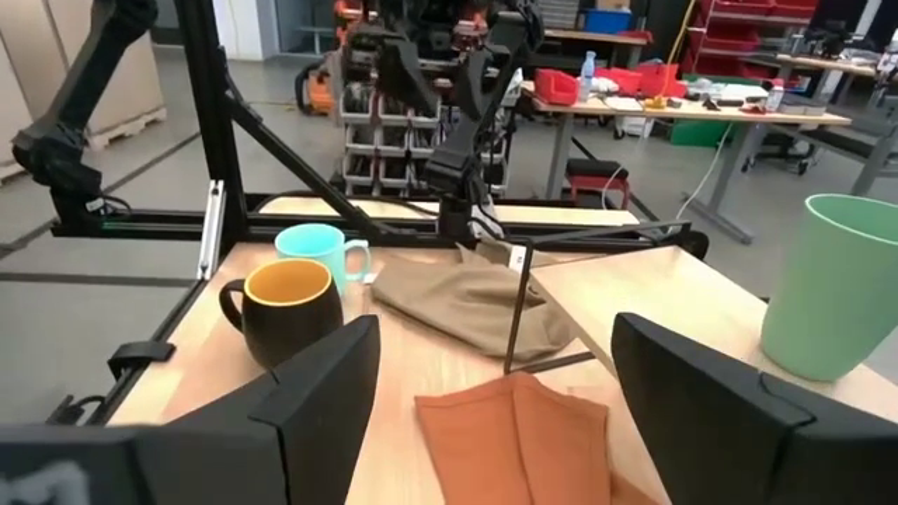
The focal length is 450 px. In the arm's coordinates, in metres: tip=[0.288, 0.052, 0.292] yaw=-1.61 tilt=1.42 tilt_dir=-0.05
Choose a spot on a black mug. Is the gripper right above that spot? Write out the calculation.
Black mug: at (291, 316)
Spot straight below the gripper: below the picture
Gap right in the picture ≈ -0.159 m
Gap up in the picture ≈ 0.269 m
Picture right, in the arm's axes = (cos(yaw), sin(yaw)) = (cos(-1.61), sin(-1.61)) = (-0.039, -0.999)
Picture up, in the arm's axes = (-sin(yaw), cos(yaw)) = (0.999, -0.039)
Move = gap right * picture right + gap up * picture up = -0.159 * (-0.039, -0.999) + 0.269 * (0.999, -0.039) = (0.275, 0.148) m
New position = tip + move = (0.288, 0.052) + (0.275, 0.148) = (0.563, 0.200) m
Distance to move = sqrt(0.275^2 + 0.148^2) = 0.312 m
Lined up (within 0.02 m)? 0.312 >= 0.02, so no
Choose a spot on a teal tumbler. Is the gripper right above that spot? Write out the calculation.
Teal tumbler: at (831, 317)
Spot straight below the gripper: below the picture
Gap right in the picture ≈ 0.253 m
Gap up in the picture ≈ 0.159 m
Picture right, in the arm's axes = (cos(yaw), sin(yaw)) = (cos(-1.61), sin(-1.61)) = (-0.039, -0.999)
Picture up, in the arm's axes = (-sin(yaw), cos(yaw)) = (0.999, -0.039)
Move = gap right * picture right + gap up * picture up = 0.253 * (-0.039, -0.999) + 0.159 * (0.999, -0.039) = (0.149, -0.259) m
New position = tip + move = (0.288, 0.052) + (0.149, -0.259) = (0.437, -0.207) m
Distance to move = sqrt(0.149^2 + (-0.259)^2) = 0.299 m
Lined up (within 0.02 m)? 0.299 >= 0.02, so no
